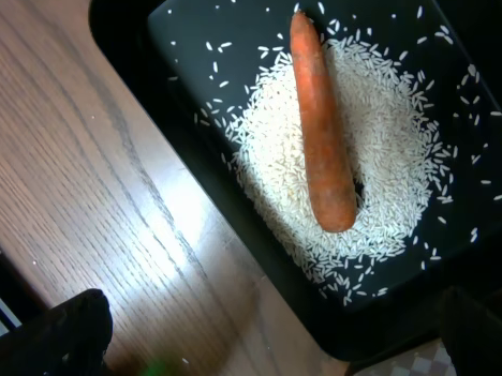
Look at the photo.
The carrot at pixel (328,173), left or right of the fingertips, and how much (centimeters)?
Right 3.5 centimetres
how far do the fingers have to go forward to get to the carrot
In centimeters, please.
11.8 centimetres
